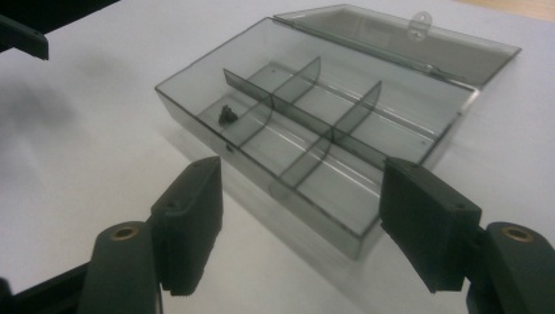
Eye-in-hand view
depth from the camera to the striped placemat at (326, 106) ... Not visible.
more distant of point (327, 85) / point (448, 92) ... Point (327, 85).
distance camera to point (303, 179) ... 19.7 centimetres.
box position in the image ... (367, 98)
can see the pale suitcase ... 0.
